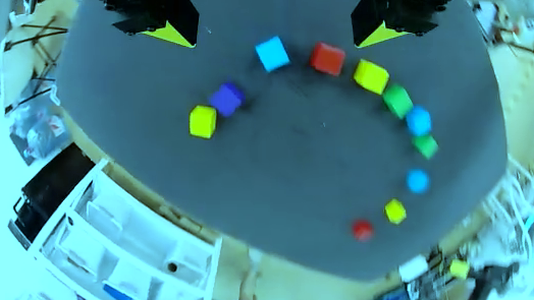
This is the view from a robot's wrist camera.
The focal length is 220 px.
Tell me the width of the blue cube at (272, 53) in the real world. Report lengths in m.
0.032

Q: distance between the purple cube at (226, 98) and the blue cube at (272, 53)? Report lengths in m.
0.081

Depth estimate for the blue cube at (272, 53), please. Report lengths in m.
0.244

